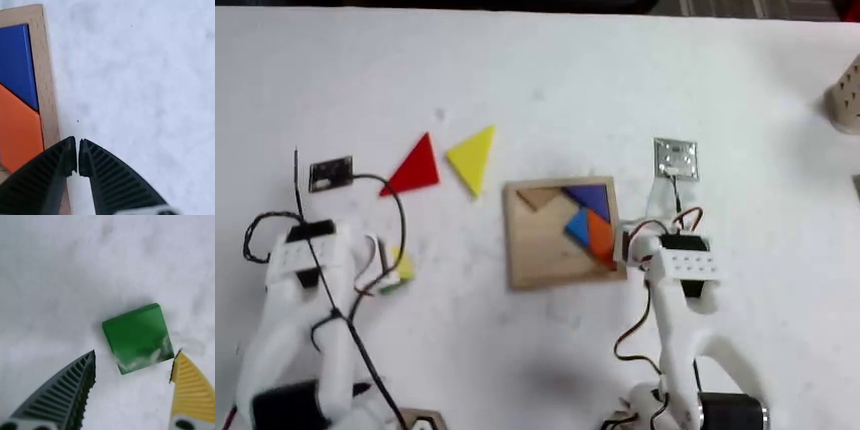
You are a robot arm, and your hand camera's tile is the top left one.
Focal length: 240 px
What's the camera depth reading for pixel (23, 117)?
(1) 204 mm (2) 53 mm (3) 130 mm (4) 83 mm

3

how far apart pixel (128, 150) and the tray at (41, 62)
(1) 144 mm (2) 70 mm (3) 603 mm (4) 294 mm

2

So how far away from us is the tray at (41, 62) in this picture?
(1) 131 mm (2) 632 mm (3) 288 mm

1

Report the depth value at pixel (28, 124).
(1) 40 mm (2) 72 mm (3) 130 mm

3

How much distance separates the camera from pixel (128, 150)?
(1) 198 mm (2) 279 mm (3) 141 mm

3

